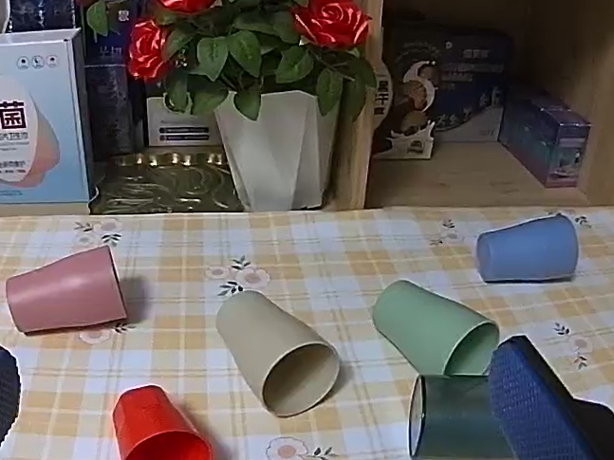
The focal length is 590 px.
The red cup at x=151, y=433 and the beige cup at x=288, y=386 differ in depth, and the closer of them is the red cup.
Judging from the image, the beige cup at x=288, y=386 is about 12 cm long.
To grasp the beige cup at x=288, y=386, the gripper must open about 6 cm.
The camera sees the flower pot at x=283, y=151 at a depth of 71 cm.
